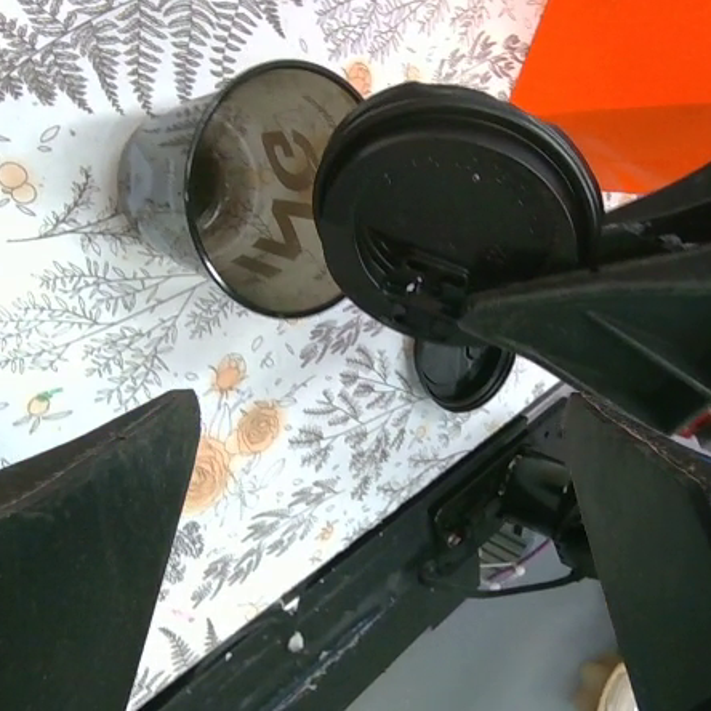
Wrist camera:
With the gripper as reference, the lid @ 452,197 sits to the right.
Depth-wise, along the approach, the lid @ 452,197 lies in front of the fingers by 0.063 m.
